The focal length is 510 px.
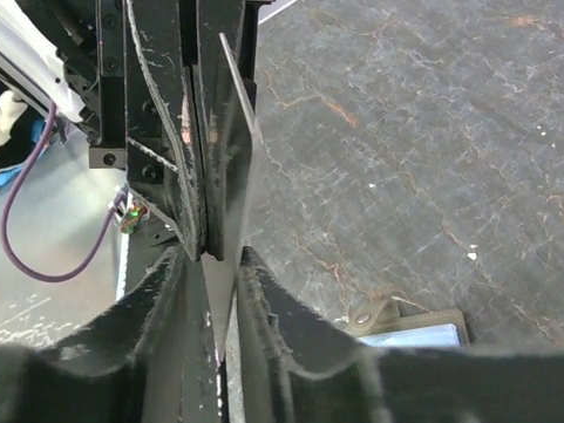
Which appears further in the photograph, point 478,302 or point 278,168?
point 278,168

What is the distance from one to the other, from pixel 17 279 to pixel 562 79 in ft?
2.161

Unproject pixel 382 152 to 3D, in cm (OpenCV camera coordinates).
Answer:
(8.8, -5.3, 46.8)

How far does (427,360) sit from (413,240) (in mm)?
380

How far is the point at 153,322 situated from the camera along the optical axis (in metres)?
0.085

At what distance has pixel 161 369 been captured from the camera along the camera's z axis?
0.078 meters

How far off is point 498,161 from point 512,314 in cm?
12.4

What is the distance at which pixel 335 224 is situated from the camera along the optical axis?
0.448m

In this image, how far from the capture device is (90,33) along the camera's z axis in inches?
10.88

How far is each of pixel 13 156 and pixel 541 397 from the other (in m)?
0.973

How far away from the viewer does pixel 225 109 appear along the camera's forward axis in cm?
18.8

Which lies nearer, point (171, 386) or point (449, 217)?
point (171, 386)

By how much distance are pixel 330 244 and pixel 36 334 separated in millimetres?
371

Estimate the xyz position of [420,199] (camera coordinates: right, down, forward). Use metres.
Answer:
(0.108, -0.010, 0.421)

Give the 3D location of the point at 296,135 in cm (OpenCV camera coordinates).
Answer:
(1.3, -8.1, 54.2)

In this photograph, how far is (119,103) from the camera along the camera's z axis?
226 millimetres

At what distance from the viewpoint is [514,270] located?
355 millimetres

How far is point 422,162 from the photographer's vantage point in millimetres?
441

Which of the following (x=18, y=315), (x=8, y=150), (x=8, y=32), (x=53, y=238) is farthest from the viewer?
(x=8, y=150)

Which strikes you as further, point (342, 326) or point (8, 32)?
point (8, 32)

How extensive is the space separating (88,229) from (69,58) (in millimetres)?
365

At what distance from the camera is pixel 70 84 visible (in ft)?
1.189

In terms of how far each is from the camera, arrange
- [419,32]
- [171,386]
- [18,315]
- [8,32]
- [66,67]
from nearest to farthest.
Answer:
[171,386], [66,67], [8,32], [419,32], [18,315]
